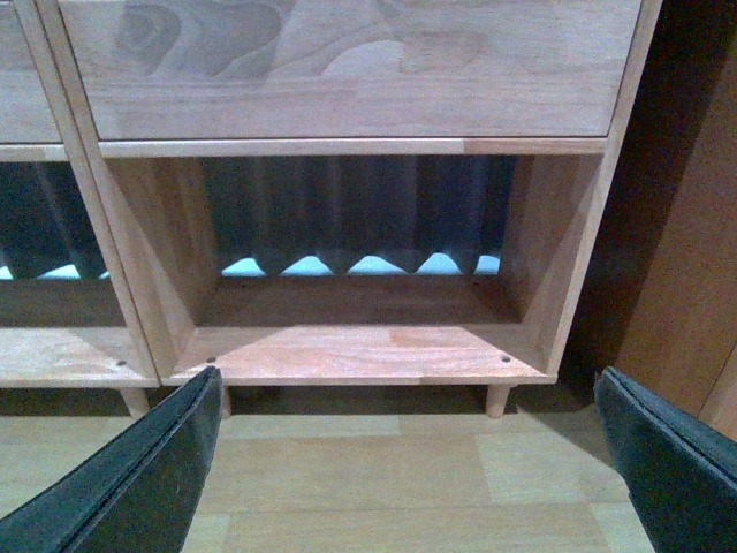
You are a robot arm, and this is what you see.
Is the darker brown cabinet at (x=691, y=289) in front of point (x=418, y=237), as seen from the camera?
Yes.
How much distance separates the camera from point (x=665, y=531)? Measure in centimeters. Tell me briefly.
The distance from the camera to point (x=665, y=531) is 8.1 cm.
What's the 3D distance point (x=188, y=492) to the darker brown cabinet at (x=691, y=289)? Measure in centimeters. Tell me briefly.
The distance of point (x=188, y=492) from the darker brown cabinet at (x=691, y=289) is about 63.2 cm.
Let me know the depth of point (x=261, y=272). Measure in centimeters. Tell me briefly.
Measured from the camera, point (x=261, y=272) is 95.0 cm away.
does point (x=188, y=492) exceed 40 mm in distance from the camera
Yes.
